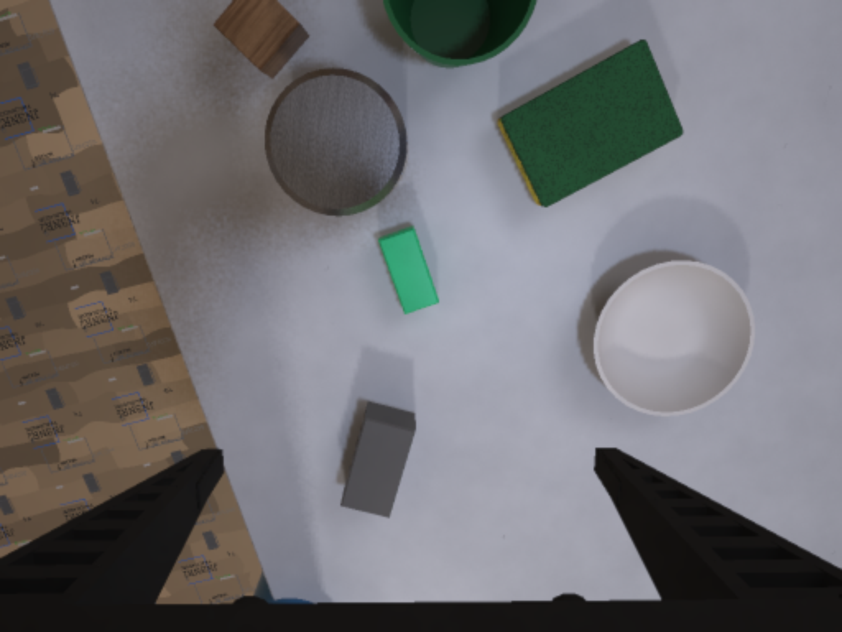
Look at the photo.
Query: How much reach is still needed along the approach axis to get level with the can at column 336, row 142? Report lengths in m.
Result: 0.194 m more.
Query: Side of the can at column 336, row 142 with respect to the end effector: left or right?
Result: left
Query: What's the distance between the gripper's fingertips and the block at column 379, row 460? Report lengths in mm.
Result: The block at column 379, row 460 is 304 mm away.
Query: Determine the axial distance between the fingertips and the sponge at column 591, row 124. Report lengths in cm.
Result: Looks like 27.9 cm.
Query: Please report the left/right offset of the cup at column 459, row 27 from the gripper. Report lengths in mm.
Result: 33 mm to the right, approximately.
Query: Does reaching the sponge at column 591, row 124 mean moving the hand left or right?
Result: Looks like right.
